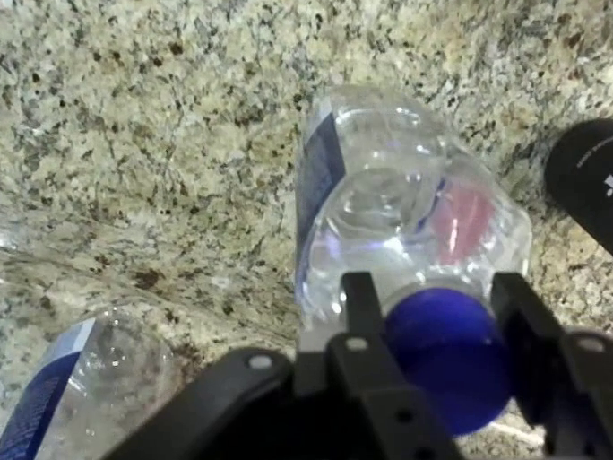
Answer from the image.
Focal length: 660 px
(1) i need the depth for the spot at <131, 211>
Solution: Around 18.2 inches.
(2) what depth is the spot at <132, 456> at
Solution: Around 3.7 inches.
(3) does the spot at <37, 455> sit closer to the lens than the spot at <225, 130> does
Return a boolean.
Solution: True
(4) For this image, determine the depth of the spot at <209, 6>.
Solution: Around 16.2 inches.
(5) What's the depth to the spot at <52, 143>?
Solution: Around 17.3 inches.
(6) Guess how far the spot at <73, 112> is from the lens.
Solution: Around 17.0 inches.
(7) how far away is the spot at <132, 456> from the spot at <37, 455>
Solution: Around 7.4 inches.
